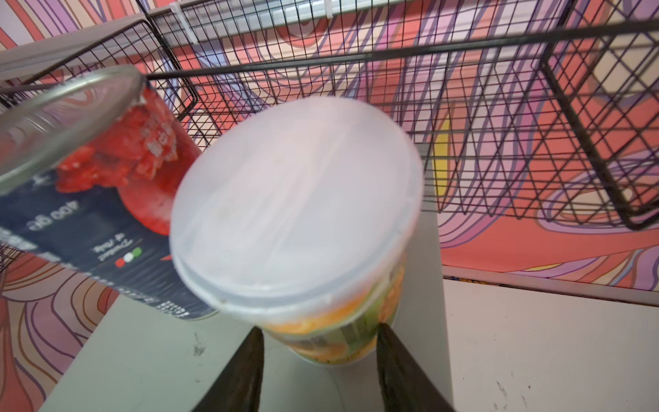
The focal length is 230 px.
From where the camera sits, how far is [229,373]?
6.9 cm

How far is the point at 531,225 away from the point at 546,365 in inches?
7.85

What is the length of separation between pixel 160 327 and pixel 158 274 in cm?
6.2

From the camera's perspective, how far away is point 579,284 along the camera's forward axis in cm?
41.5

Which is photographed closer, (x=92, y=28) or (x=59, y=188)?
(x=59, y=188)

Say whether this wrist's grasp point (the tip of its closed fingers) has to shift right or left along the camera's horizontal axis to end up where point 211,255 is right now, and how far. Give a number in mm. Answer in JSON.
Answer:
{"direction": "left", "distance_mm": 25}

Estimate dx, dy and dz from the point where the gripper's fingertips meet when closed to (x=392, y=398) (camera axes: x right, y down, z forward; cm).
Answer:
(2.7, 1.1, -1.6)

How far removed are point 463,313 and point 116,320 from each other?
0.491 metres

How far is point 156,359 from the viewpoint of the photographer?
0.131m

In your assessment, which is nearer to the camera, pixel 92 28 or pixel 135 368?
pixel 135 368

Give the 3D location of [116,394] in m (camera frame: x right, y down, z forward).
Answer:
(-0.108, 0.096, 0.125)

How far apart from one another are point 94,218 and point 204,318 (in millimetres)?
88

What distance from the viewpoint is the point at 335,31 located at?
0.818 ft

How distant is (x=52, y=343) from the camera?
1.694ft

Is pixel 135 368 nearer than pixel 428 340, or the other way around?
pixel 428 340

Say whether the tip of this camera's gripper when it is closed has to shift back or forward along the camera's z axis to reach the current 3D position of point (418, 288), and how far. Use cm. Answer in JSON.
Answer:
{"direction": "forward", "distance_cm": 2.9}

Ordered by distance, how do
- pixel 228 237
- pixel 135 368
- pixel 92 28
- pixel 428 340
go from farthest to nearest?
pixel 92 28 > pixel 135 368 > pixel 428 340 > pixel 228 237

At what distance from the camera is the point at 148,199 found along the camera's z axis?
85 millimetres

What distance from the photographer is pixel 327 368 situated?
0.111m

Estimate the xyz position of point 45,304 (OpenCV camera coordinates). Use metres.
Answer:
(-0.590, 0.202, 0.501)

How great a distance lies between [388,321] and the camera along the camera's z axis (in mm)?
101

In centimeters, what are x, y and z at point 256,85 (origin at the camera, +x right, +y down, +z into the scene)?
(-8.1, -15.3, 31.4)

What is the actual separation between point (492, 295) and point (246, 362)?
0.506 meters

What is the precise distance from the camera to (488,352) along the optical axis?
376 millimetres

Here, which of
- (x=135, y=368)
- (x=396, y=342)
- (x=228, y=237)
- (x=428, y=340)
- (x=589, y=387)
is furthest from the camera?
(x=589, y=387)

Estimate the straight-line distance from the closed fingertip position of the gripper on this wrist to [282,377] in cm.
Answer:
3.7

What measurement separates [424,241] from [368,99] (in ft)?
0.678
